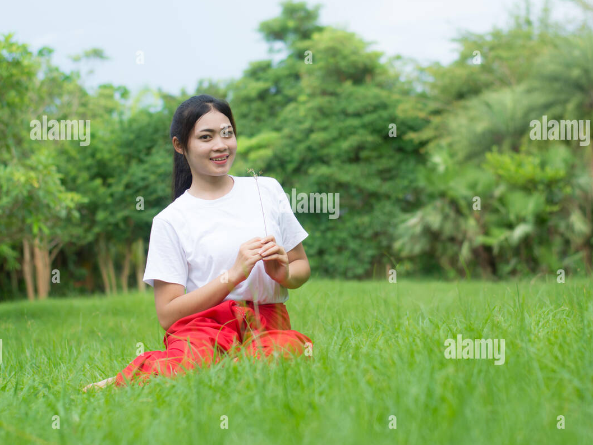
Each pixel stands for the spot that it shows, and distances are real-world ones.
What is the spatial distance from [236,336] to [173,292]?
1.10ft

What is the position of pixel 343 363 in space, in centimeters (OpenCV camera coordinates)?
(17, 51, 209)

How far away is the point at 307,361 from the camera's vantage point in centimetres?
224

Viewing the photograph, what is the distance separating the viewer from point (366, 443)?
144 cm

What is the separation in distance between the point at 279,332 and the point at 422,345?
609mm

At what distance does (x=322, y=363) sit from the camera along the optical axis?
7.12ft

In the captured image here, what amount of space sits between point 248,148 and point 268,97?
10.8 feet

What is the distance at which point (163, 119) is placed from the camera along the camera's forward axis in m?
19.6

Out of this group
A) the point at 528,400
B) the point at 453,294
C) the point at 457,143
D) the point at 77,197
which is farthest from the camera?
the point at 457,143

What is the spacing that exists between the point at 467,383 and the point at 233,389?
75cm

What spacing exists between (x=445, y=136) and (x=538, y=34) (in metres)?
4.56

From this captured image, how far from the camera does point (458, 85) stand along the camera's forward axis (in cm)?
1960

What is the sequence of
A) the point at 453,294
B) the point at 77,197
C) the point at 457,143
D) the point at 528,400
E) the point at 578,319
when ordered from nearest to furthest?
the point at 528,400, the point at 578,319, the point at 453,294, the point at 77,197, the point at 457,143

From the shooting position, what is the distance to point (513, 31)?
64.7ft

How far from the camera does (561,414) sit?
1513 millimetres

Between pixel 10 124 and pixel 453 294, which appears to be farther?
pixel 10 124

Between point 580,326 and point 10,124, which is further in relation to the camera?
point 10,124

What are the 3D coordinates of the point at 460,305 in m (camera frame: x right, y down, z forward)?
(0.80, 0.41, 2.82)

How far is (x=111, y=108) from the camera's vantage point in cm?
2473

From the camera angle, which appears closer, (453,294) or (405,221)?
(453,294)

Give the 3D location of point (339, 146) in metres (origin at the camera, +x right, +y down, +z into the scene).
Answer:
(1.41, -2.51, 19.26)

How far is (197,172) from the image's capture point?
8.79 feet

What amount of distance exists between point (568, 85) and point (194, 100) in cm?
1169
